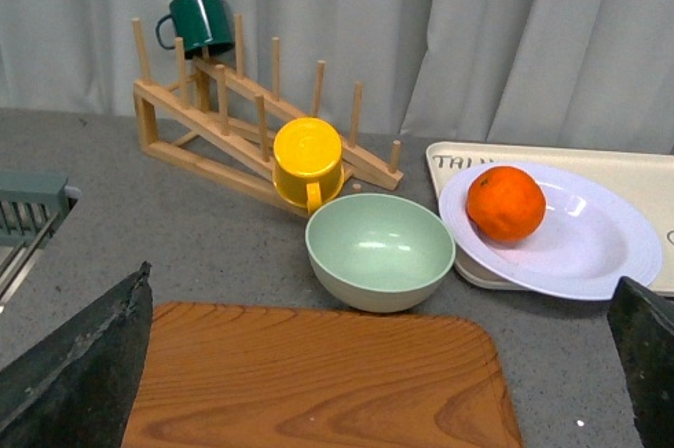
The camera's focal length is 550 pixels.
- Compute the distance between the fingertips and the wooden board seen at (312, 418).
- 33 cm
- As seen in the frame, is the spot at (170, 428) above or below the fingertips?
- below
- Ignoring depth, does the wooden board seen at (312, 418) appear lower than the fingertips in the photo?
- yes
